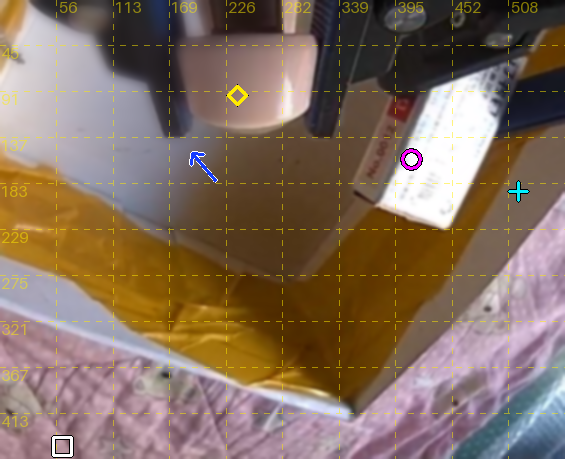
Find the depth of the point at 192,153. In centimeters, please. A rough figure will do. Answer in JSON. {"value_cm": 30}
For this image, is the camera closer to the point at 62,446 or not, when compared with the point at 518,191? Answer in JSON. {"value": false}
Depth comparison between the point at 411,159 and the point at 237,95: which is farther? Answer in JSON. {"value": "point at 411,159"}
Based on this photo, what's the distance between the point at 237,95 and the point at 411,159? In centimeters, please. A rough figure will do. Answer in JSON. {"value_cm": 9}
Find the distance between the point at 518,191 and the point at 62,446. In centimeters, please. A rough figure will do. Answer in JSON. {"value_cm": 37}
